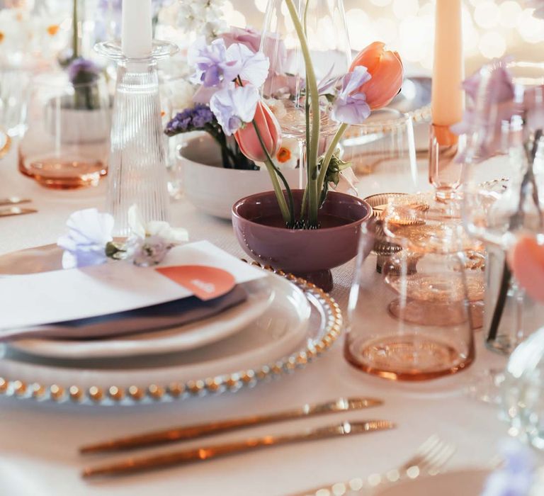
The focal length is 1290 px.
For a two-finger grasp, how wide is the gold rimmed glass at (402, 313), in centimetres? Just the number.
Answer: 8.7
How long is the gold knife at (232, 448) in reality, in centimetres? Just the number.
Answer: 19.2
